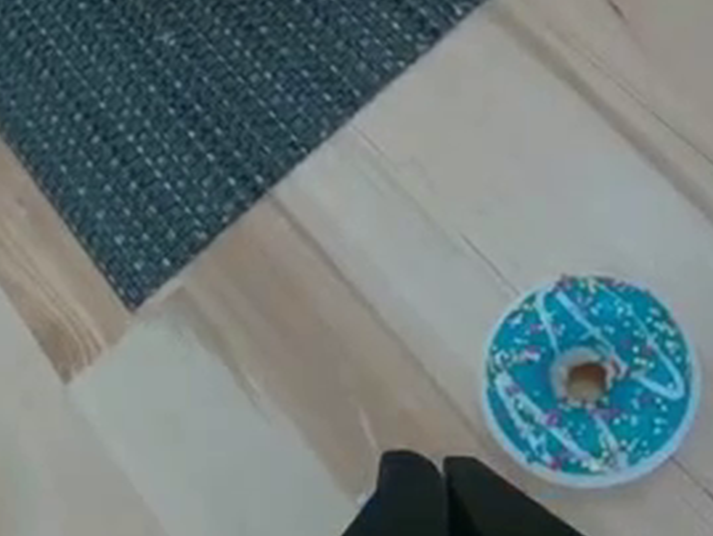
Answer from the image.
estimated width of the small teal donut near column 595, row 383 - 5 cm
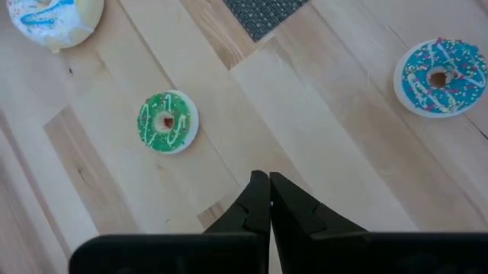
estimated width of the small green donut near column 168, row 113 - 5 cm
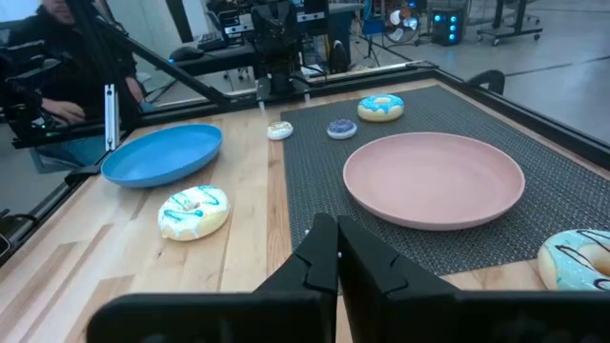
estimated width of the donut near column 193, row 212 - 8 cm
